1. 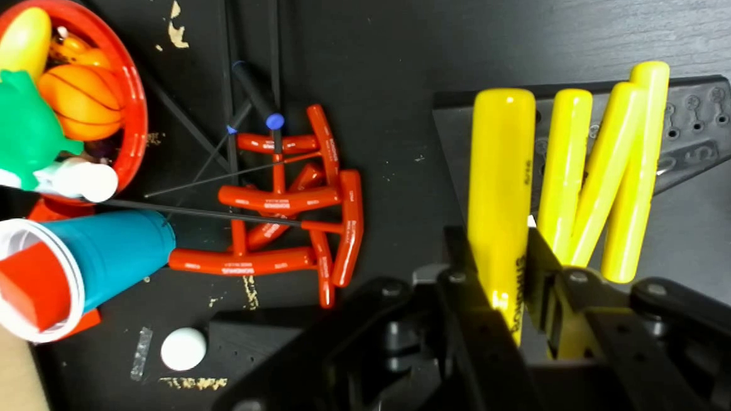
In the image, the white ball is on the left.
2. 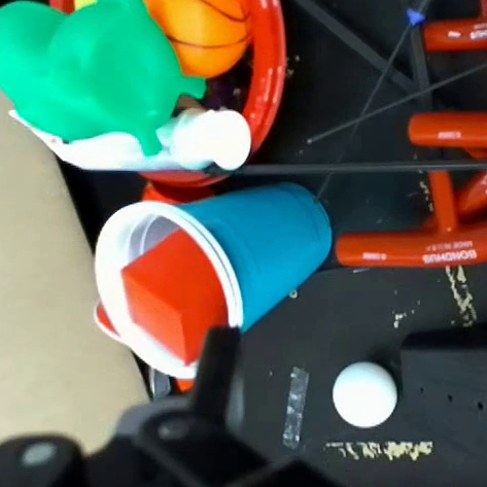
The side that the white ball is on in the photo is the right.
